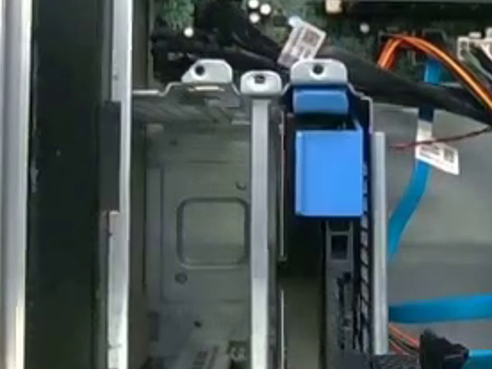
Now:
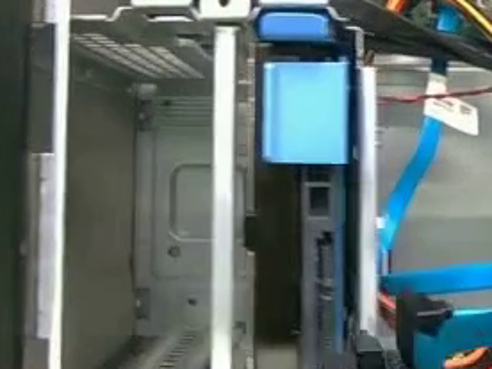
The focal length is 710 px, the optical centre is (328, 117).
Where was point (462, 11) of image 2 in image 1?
[446, 66]
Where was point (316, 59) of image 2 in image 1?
[336, 127]
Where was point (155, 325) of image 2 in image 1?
[164, 346]
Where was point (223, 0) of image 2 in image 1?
[259, 79]
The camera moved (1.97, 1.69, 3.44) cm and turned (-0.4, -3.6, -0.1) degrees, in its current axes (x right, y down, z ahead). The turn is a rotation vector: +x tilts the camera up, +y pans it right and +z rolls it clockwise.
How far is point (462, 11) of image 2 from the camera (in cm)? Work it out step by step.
Same point in image 1: (446, 66)
Lens distortion: small
With the camera's turn undone = (446, 66) rotated by (0.4, 3.6, 0.1) degrees = (493, 61)
Shift in y = 61 − 11 = 50 px
Pixels from centre = 61 − 117 = -56 px
Depth = (focal length × move down − pixels from centre × move ahead) ÷ shift = (710 × 1.69 − (-56) × 3.44) ÷ 50 = (1199.9 − (-192.64)) ÷ 50 = 1392.54 ÷ 50 = 27.9 cm
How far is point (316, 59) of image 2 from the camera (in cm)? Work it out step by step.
Same point in image 1: (336, 127)
Lens distortion: small
With the camera's turn undone = (336, 127) rotated by (0.4, 3.6, 0.1) degrees = (381, 122)
Shift in x = 381 − 316 = 65 px
Pixels from centre = 381 − 328 = 53 px
Depth = (focal length × move right − pixels from centre × move ahead) ÷ shift = (710 × 1.97 − 53 × 3.44) ÷ 65 = (1398.7 − 182.32) ÷ 65 = 1216.38 ÷ 65 = 18.7 cm
